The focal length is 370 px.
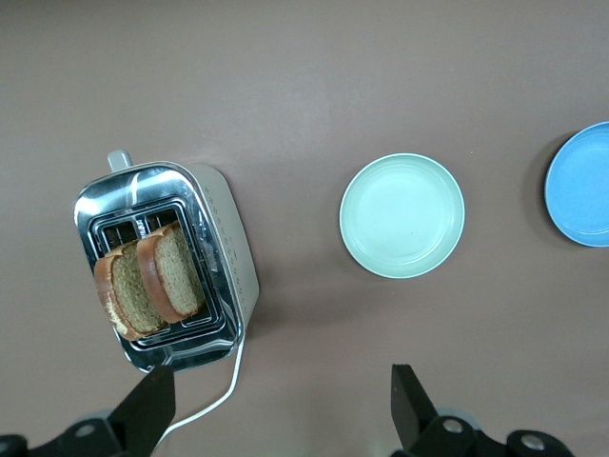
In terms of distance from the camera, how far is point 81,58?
0.556 metres

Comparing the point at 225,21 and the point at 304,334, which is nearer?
the point at 225,21

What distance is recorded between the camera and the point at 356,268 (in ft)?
2.020

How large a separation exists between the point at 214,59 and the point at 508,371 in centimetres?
72.0

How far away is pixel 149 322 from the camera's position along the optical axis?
0.426 meters

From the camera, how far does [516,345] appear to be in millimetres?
642

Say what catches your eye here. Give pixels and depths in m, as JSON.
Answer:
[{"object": "toaster", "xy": [218, 238], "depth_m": 0.430}]

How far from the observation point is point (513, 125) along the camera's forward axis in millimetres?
581

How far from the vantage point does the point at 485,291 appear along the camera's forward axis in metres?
0.625

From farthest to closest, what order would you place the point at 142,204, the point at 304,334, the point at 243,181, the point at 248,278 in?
the point at 304,334
the point at 243,181
the point at 248,278
the point at 142,204

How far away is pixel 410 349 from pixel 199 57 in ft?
1.933

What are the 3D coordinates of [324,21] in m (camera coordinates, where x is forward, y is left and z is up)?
(0.552, -0.025, 0.318)

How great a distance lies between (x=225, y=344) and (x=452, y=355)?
41.3 centimetres

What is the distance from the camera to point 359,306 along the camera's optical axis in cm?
62.7

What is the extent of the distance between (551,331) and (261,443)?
0.552m

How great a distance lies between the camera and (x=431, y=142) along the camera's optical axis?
0.584 meters

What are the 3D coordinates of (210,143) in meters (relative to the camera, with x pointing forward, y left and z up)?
(0.579, 0.152, 0.140)

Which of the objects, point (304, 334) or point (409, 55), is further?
point (304, 334)
